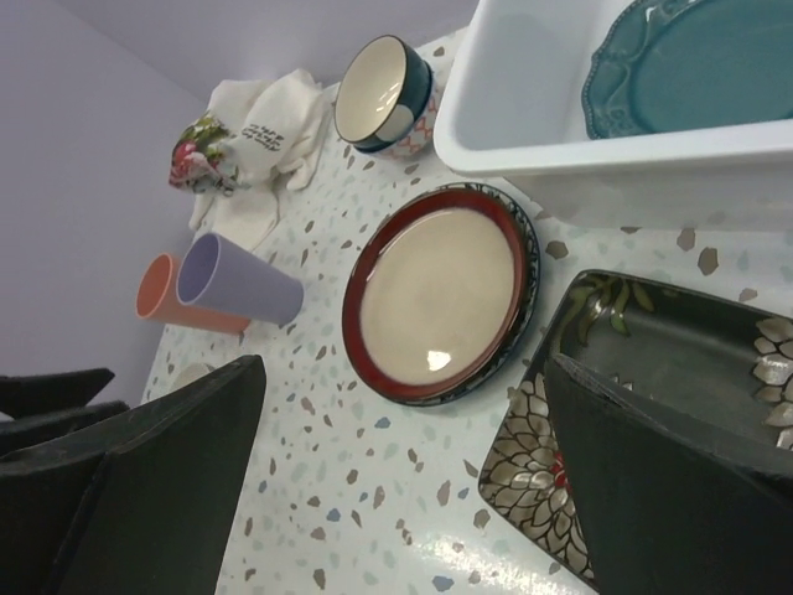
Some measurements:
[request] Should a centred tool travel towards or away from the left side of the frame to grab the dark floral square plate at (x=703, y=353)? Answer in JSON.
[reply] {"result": "away from"}
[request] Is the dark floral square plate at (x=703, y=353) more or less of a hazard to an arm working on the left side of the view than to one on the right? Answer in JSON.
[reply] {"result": "less"}
